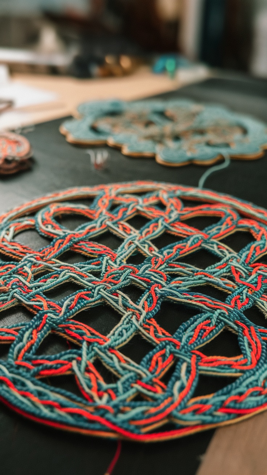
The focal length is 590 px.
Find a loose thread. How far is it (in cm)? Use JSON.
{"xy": [214, 169], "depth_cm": 58.2}
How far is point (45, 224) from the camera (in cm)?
47.7
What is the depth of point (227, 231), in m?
0.480
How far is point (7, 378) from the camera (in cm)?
38.7
